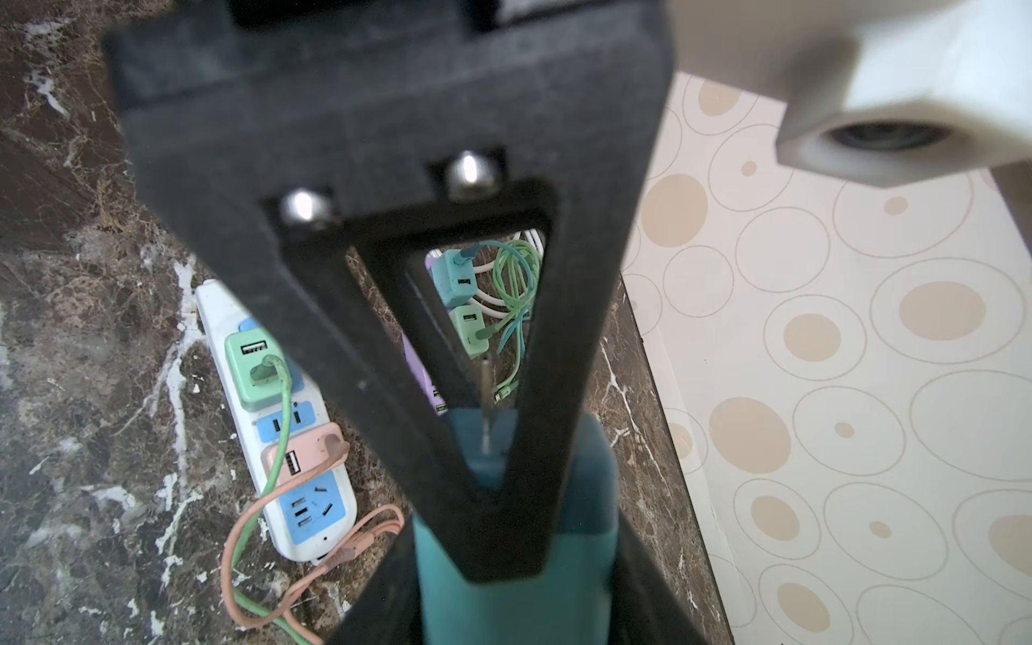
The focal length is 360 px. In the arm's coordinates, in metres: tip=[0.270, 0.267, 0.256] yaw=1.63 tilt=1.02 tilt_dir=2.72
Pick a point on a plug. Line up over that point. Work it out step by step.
Plug: pixel (453, 274)
Spot straight below the gripper: (512, 525)
Error right in the image ≈ 0.062 m (measured in the arm's xy plane; from this camera angle, the point appears left of the landing spot)
Error up in the image ≈ 0.162 m
Image right, in the arm's axes = (cos(yaw), sin(yaw)) = (cos(1.63), sin(1.63)) = (-0.059, 0.998)
Image up, in the arm's axes = (-sin(yaw), cos(yaw)) = (-0.998, -0.059)
Move = error right × image right + error up × image up = 0.062 × (-0.059, 0.998) + 0.162 × (-0.998, -0.059) = (-0.165, 0.052) m
Goal = tip + move = (0.270, 0.267) + (-0.165, 0.052) = (0.105, 0.319) m
Length of the move = √((-0.165)² + 0.052²) = 0.173 m
Lined up before the move (within 0.02 m)? 0.173 ≥ 0.02, so no
